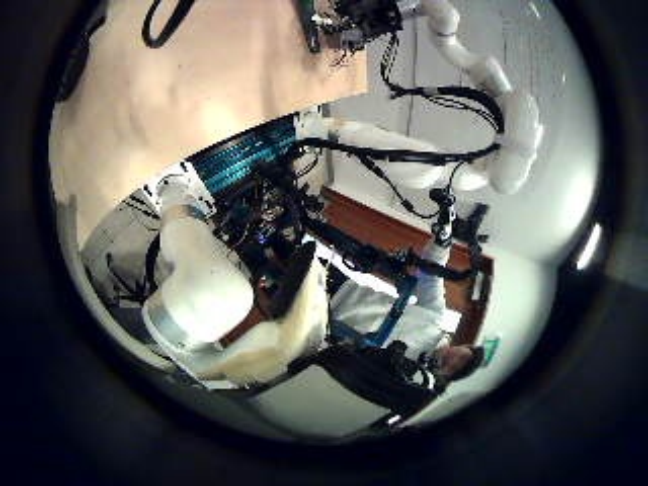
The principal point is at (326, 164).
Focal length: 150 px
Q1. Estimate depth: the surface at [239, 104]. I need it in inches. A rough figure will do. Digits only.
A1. 12

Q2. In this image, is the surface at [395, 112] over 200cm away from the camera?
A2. no

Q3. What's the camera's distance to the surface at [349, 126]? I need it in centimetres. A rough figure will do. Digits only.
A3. 42

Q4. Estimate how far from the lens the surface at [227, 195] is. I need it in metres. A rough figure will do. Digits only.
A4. 0.39

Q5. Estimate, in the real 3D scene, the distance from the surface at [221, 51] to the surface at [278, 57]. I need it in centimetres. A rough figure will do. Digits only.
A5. 14

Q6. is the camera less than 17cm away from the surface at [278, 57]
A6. no

